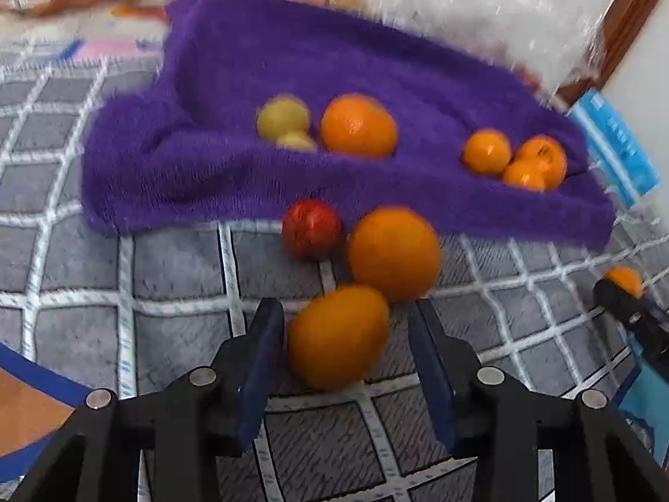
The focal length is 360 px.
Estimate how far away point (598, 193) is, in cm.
25.5
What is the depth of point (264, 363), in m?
0.087
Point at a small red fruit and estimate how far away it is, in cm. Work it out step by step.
Pixel: (311, 227)
Edge pixels: (281, 229), (342, 229)
Size in the image = 342 - 281 = 61 px
Real size ≈ 2.5 cm
Distance = focal length * real size / size in the image = 360 * 2.5 / 61 = 14.8 cm
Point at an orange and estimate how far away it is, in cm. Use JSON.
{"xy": [338, 337], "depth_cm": 10.5}
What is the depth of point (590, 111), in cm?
37.2
